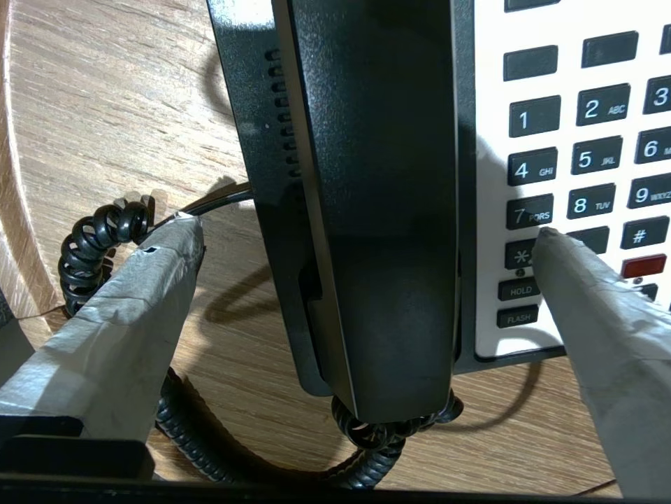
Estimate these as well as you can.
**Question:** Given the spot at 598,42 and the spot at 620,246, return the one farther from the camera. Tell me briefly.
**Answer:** The farther one is the spot at 620,246.

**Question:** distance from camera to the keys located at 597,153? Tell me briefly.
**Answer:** Approximately 13.9 centimetres.

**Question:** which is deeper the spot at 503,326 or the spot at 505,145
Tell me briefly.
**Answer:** The spot at 503,326 is more distant.

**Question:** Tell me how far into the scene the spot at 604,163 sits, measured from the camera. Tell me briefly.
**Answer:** About 14.0 centimetres from the camera.

